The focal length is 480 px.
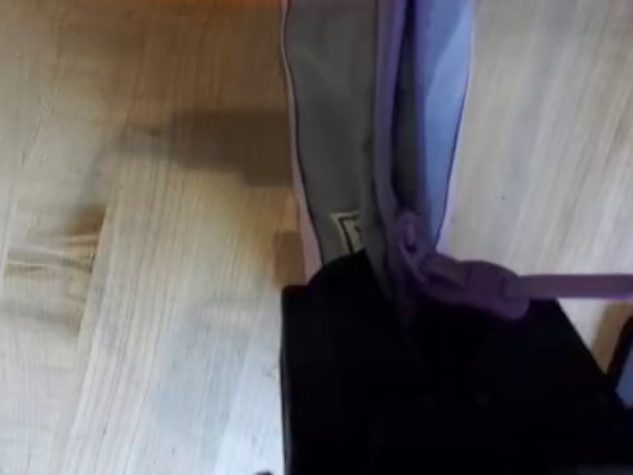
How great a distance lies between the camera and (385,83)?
0.16 meters

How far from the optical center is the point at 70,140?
0.788ft

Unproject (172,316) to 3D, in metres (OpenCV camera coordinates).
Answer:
(-0.079, 0.043, 0.255)

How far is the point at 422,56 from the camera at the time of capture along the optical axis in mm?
161

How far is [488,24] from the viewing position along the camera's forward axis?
25.5 centimetres

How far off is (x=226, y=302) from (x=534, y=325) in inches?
6.19

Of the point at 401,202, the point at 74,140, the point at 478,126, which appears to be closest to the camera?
the point at 401,202

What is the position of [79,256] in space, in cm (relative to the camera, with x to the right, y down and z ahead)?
(-12.7, 1.0, 24.7)

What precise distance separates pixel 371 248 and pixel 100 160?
156 mm

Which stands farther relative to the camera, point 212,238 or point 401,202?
point 212,238

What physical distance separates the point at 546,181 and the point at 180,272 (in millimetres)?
201

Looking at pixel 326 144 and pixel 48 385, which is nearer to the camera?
pixel 326 144

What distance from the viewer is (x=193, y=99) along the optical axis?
0.24 metres

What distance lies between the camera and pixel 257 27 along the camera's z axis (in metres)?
0.24

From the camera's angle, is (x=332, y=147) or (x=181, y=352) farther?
(x=181, y=352)

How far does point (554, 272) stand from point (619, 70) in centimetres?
10.9

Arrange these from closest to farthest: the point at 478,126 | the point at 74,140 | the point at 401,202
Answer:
the point at 401,202 → the point at 74,140 → the point at 478,126

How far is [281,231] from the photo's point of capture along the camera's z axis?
0.26 m

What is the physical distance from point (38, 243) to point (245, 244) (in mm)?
111

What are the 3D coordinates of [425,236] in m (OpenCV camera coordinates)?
(0.036, 0.000, 0.167)

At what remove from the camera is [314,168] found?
19.3 centimetres

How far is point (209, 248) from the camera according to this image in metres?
0.25
